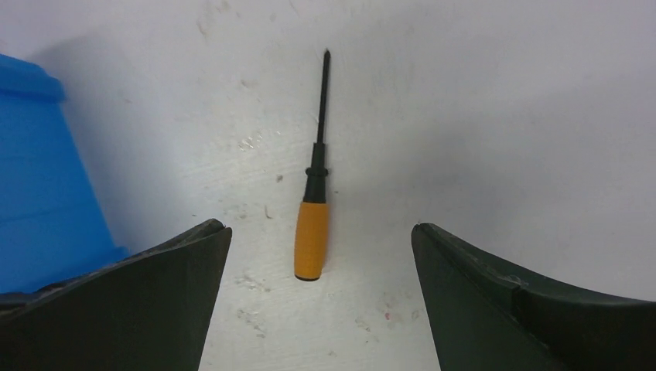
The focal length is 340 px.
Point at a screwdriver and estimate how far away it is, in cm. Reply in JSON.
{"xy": [312, 212], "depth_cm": 23.1}
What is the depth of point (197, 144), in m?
0.251
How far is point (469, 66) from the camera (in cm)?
22.8
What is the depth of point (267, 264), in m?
0.255
